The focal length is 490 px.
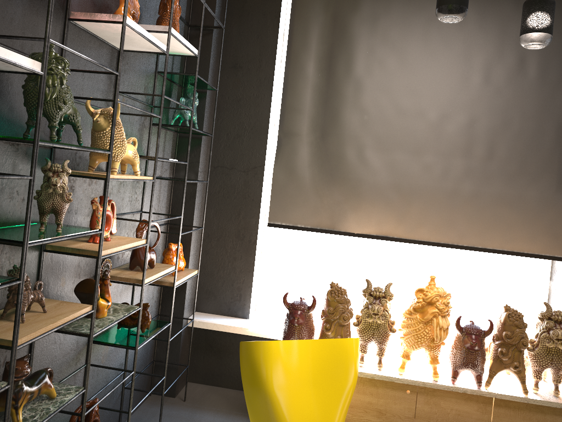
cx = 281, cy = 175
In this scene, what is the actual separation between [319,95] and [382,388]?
2127 millimetres

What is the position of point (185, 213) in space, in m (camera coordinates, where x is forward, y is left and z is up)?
(3.59, 0.71, -0.28)

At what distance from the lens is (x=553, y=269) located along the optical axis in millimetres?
3732

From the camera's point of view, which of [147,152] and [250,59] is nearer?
[147,152]

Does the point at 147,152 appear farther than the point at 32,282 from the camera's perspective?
Yes

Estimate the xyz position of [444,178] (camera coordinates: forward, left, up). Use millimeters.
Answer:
(3627, -1224, -23)

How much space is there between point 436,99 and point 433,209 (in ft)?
2.71

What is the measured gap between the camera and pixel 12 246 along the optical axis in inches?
75.2

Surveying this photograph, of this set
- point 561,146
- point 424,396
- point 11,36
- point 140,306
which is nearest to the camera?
point 11,36

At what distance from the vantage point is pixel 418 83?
3.67m

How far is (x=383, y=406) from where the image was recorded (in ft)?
10.1

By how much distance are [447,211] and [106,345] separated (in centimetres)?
249

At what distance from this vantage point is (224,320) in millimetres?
3731

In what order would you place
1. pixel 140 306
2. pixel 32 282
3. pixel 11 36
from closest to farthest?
pixel 11 36
pixel 32 282
pixel 140 306

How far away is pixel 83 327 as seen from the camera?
2.15 m

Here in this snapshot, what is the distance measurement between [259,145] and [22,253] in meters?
2.41

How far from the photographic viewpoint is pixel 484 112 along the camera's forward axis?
3.61 m

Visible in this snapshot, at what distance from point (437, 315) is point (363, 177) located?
1.17 metres

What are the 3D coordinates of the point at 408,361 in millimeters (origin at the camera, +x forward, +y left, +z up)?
(3077, -809, -1174)

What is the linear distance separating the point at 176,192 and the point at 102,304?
1411 millimetres

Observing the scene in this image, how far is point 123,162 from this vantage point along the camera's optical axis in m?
2.44

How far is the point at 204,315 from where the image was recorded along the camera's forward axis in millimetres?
3794

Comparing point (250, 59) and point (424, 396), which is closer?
point (424, 396)
